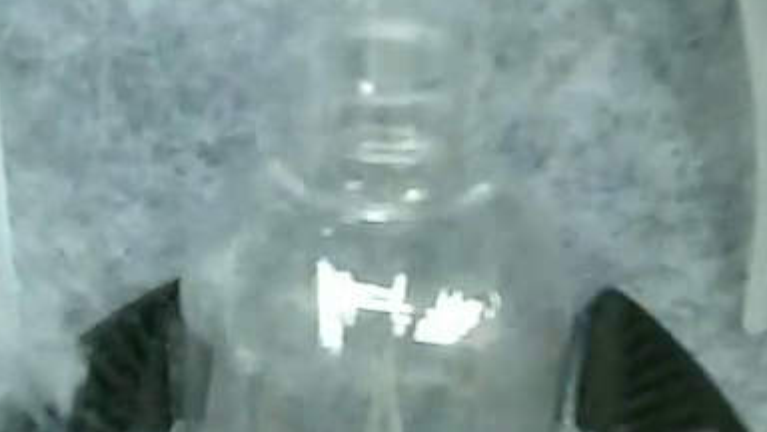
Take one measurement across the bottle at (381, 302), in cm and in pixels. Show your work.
True size ≈ 4.9 cm
Endpoints: (182, 302), (570, 302)
Size in pixels = 570 − 182 = 388 px
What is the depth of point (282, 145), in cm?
10.9
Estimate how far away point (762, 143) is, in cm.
11.0
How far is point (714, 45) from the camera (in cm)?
10.6
